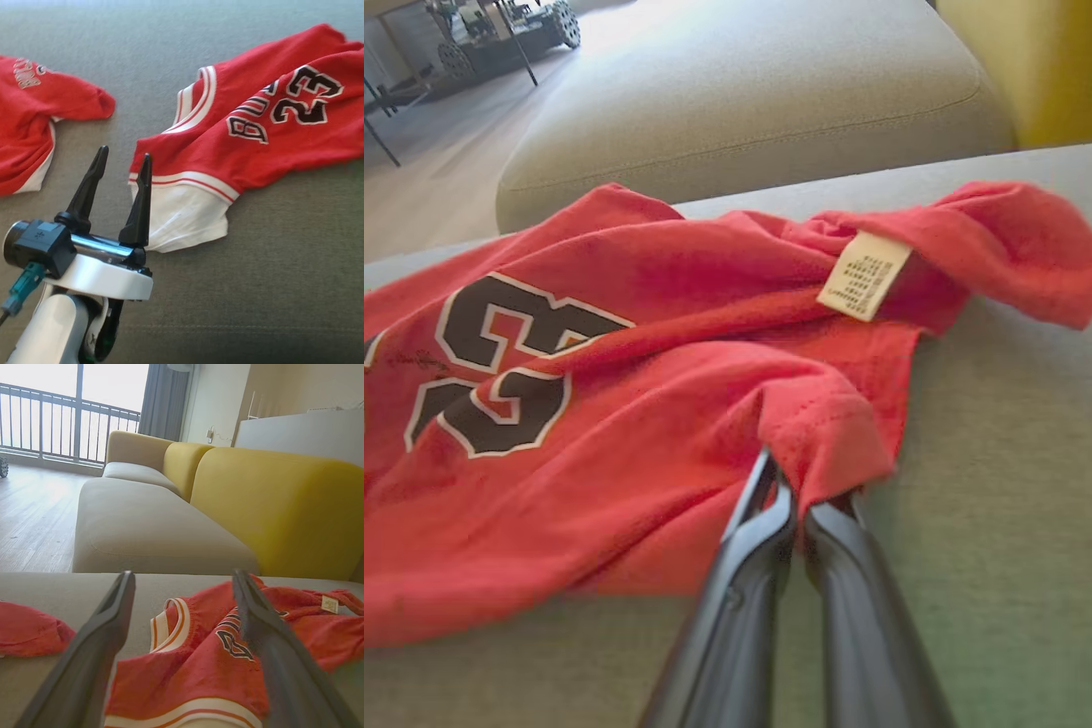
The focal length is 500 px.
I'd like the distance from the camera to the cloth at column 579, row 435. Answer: Close to 15.2 centimeters.
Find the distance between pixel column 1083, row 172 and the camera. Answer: Estimated at 25.1 centimeters.
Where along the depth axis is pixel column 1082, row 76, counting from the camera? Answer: I'd say 36.0 centimeters.
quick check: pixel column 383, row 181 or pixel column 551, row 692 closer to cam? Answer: Closer: pixel column 551, row 692
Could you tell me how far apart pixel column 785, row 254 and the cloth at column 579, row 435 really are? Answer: About 8.9 centimeters.
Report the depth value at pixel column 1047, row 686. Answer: 11.1 centimeters or so.
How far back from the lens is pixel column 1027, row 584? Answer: The camera is 12.5 centimeters from pixel column 1027, row 584.
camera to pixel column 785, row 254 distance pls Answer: Roughly 17.5 centimeters.
